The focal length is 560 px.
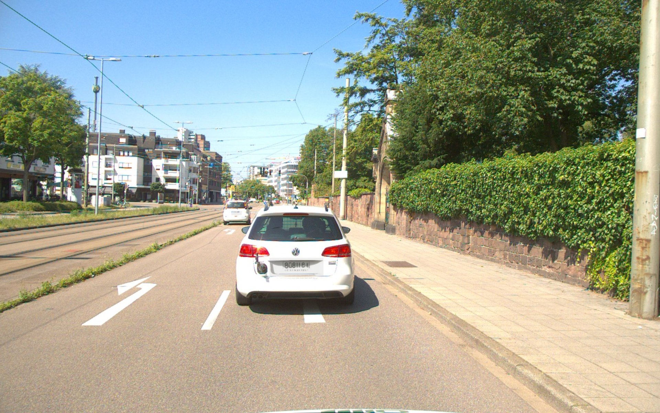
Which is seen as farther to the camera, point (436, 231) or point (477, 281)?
point (436, 231)

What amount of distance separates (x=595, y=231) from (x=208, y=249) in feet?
41.9

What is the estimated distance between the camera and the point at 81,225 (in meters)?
27.3

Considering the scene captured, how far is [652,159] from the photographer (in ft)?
25.0

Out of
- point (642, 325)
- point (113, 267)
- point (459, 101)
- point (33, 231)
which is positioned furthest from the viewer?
point (33, 231)

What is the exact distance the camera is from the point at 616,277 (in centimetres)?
791

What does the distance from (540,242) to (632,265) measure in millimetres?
3298

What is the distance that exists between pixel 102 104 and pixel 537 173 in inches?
1331

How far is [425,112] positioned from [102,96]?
24.8m

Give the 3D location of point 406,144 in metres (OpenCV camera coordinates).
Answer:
(2.88, -2.28, 22.59)

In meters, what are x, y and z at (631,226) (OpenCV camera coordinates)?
(4.40, 0.33, 8.25)

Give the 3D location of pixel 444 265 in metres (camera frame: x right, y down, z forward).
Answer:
(2.49, 1.36, 12.71)

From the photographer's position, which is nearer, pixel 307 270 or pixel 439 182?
pixel 307 270

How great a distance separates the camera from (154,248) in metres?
17.0

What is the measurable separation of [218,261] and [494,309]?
820 centimetres

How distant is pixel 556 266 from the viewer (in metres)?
10.7

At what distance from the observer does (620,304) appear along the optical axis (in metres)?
7.92

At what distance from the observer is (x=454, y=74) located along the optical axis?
19.6 meters

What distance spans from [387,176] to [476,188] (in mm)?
14881

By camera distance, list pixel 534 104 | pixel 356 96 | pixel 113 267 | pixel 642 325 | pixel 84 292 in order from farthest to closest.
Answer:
pixel 356 96, pixel 534 104, pixel 113 267, pixel 84 292, pixel 642 325

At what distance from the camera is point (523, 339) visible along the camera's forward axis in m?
5.83

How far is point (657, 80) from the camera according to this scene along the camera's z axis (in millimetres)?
18475

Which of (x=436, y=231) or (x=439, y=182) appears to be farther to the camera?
(x=436, y=231)
